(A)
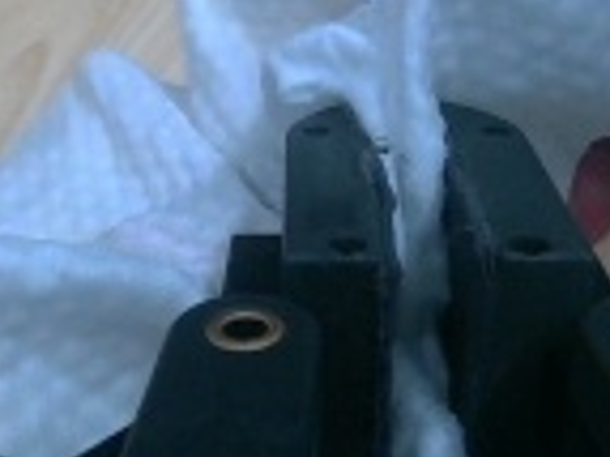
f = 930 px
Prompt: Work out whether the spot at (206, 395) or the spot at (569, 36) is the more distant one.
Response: The spot at (569, 36).

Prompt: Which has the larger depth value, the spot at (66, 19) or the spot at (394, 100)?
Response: The spot at (66, 19).

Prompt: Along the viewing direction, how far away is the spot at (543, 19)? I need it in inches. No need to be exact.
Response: Around 4 in.

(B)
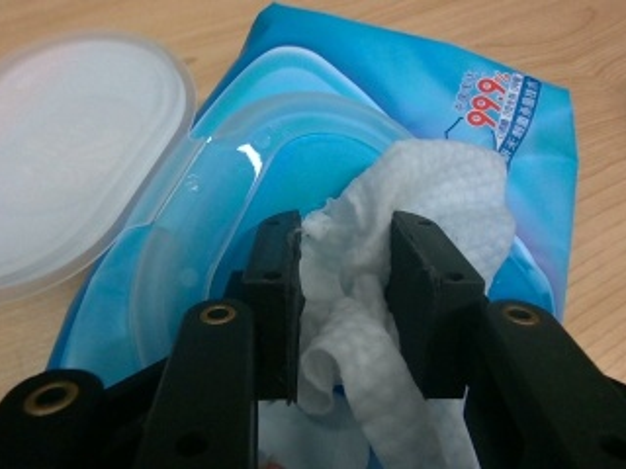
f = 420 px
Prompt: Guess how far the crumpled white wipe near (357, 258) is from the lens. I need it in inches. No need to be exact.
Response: Around 4 in.

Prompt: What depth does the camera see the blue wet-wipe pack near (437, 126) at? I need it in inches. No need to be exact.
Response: Around 5 in.

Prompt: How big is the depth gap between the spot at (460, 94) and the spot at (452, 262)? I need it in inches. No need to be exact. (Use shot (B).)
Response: Around 2 in.

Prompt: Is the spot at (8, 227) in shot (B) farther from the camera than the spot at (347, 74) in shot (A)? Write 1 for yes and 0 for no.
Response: 1

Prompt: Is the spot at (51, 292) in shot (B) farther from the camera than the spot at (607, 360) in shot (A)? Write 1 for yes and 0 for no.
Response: 1

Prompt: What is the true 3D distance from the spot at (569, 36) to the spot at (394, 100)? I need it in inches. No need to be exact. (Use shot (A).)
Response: Around 1 in.

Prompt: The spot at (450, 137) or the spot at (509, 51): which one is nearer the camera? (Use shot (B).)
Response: The spot at (450, 137).

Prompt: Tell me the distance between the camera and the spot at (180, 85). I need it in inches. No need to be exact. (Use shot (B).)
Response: Around 8 in.

